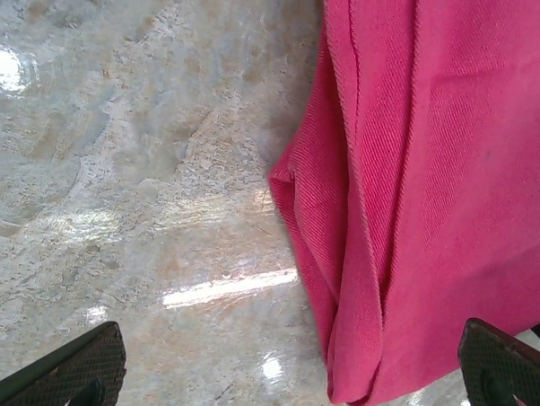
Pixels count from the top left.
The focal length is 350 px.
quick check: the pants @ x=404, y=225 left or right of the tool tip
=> right
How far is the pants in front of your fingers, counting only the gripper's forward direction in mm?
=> ~105 millimeters
